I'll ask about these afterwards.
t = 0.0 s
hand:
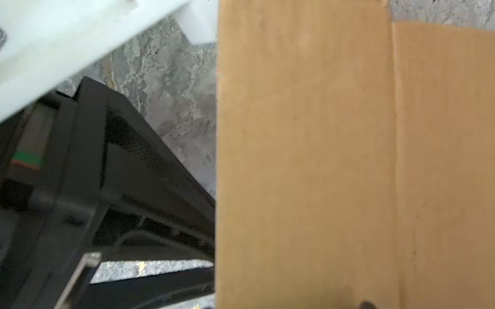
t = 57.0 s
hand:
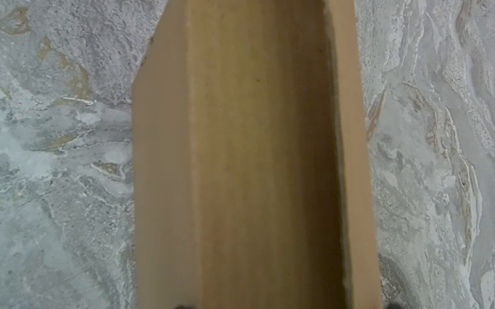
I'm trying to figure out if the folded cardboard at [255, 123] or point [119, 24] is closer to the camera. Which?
the folded cardboard at [255, 123]

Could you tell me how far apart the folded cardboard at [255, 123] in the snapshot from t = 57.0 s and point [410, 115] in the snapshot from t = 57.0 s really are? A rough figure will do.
10 in

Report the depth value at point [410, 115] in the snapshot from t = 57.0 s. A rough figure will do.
13 in

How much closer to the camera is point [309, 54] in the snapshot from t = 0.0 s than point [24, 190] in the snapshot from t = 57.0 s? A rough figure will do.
5 in

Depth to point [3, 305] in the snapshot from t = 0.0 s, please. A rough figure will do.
4 in

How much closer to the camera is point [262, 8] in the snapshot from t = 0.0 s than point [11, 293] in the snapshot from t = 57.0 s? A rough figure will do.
5 in

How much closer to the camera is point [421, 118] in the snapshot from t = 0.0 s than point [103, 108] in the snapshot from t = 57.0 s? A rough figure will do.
5 in

